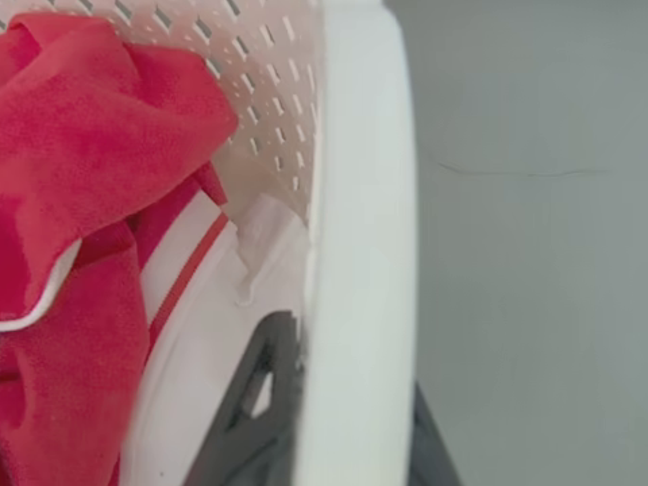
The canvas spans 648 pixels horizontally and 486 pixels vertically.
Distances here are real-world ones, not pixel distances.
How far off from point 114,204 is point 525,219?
0.510 ft

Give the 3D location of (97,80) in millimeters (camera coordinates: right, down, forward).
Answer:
(-51, -36, 149)

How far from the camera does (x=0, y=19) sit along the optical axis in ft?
0.610

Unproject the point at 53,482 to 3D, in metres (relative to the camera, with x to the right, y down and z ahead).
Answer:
(-0.054, 0.048, 0.130)

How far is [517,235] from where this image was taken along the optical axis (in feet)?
0.785

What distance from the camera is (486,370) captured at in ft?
0.740

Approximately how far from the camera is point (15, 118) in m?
0.135

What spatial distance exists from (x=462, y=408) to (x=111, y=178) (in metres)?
0.142

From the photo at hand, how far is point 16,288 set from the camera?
4.99 inches

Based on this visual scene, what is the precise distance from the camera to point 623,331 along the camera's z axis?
0.225 m

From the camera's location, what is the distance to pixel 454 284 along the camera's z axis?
9.29 inches

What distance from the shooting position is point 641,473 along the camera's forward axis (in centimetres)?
21.1

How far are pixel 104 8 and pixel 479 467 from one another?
17.7cm

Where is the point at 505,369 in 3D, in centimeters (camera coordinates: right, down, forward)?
(6.1, 4.3, 22.5)

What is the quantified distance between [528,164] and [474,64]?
0.148ft

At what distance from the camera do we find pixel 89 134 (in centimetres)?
13.8
